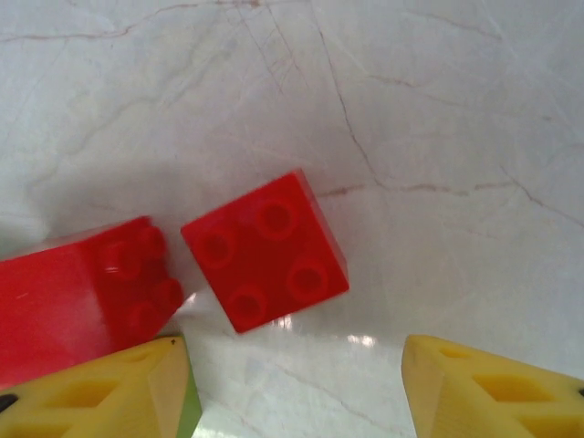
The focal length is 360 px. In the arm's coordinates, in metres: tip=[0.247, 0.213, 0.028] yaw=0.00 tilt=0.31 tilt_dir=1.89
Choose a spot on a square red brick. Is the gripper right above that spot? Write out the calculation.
Square red brick: pixel (265, 252)
Spot straight below the gripper: (298, 325)
Error right in the image ≈ -0.006 m
Error up in the image ≈ 0.028 m
Image right, in the arm's axes = (cos(yaw), sin(yaw)) = (cos(0.00), sin(0.00)) = (1.000, 0.000)
Image up, in the arm's axes = (-sin(yaw), cos(yaw)) = (0.000, 1.000)
Move = error right × image right + error up × image up = -0.006 × (1.000, 0.000) + 0.028 × (0.000, 1.000) = (-0.006, 0.028) m
Target = tip + move = (0.247, 0.213) + (-0.006, 0.028) = (0.241, 0.241) m
Distance to move = √((-0.006)² + 0.028²) = 0.029 m
Lined up (within 0.02 m)? 0.029 ≥ 0.02, so no
